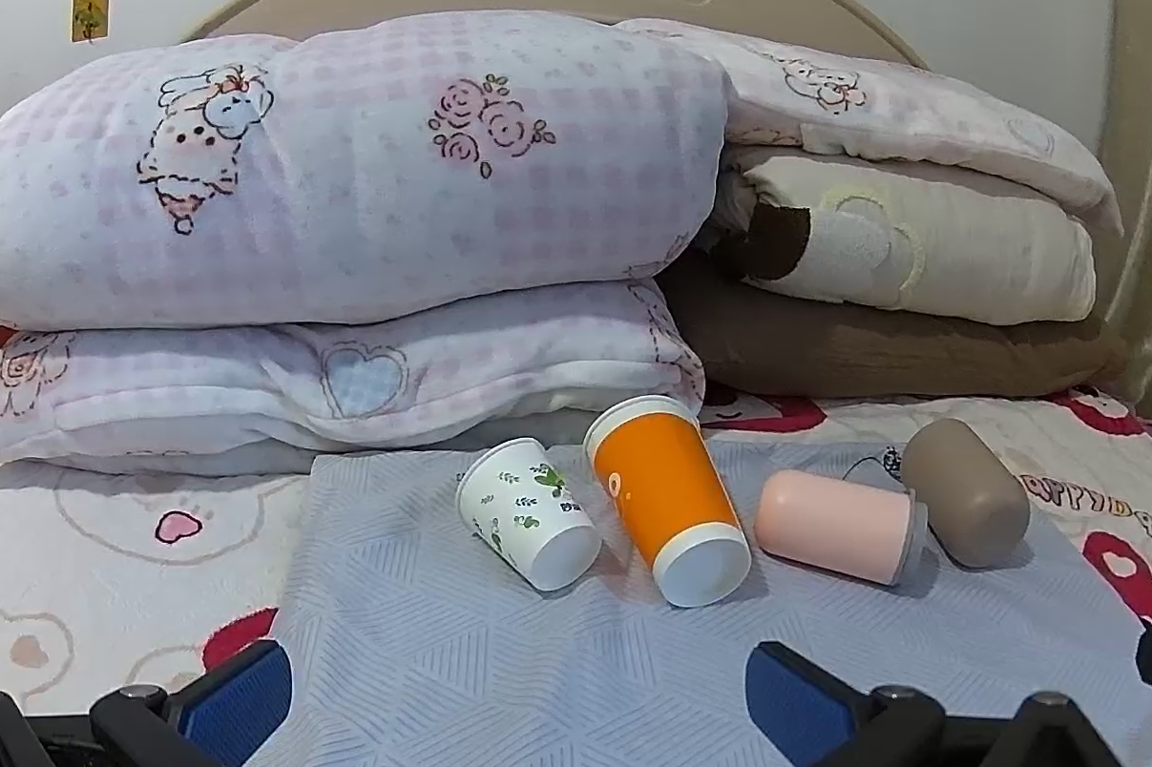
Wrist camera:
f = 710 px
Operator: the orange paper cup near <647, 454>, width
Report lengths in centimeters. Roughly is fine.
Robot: 7 cm.
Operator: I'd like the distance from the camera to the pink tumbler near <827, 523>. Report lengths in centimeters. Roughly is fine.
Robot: 43 cm.
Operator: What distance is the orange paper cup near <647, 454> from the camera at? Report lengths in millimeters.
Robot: 464 mm.
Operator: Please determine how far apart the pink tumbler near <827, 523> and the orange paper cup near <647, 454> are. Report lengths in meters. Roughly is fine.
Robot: 0.13 m.
